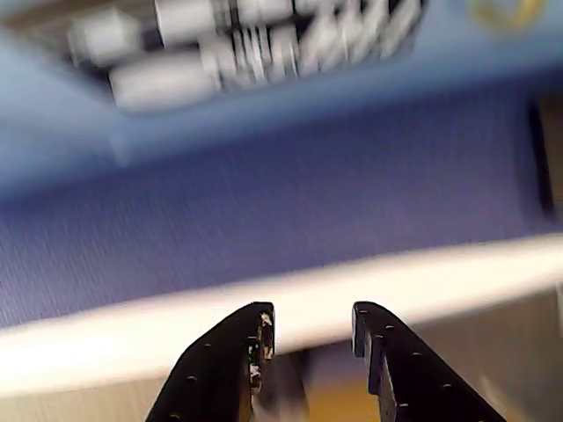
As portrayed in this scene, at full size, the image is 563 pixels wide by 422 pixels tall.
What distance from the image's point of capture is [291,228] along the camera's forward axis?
0.367m
